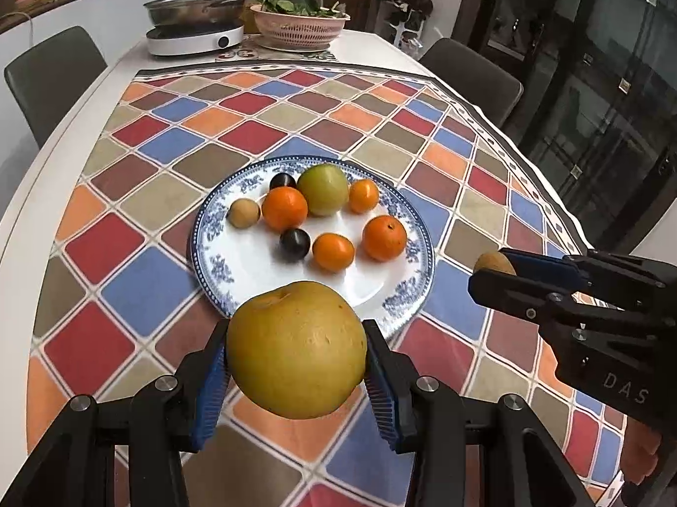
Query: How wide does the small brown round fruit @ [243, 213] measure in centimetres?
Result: 3 cm
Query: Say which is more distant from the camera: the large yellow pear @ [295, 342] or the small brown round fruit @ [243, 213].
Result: the small brown round fruit
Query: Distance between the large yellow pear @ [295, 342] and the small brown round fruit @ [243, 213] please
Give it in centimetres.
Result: 19 cm
